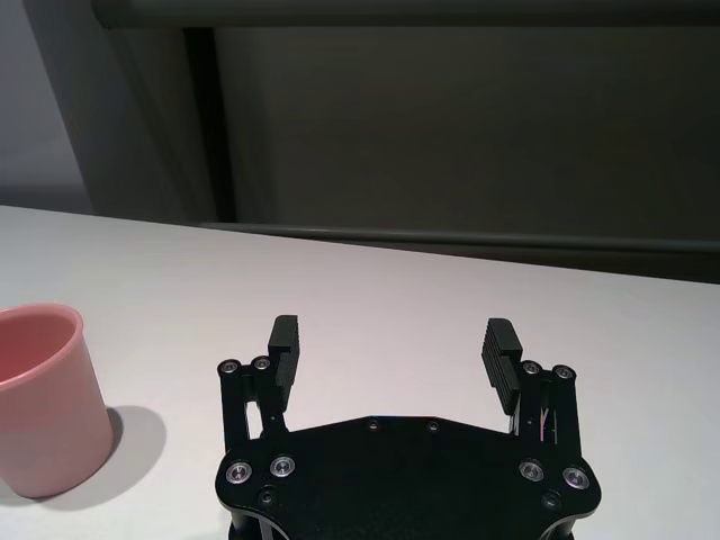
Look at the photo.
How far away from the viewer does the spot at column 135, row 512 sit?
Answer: 22.8 cm.
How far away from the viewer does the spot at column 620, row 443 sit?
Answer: 26.1 cm.
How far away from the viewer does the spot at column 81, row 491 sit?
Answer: 23.8 cm.
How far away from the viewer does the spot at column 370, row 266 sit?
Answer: 44.5 cm.
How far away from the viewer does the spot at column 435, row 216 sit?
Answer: 96.9 cm.
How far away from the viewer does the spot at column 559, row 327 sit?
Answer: 35.7 cm.
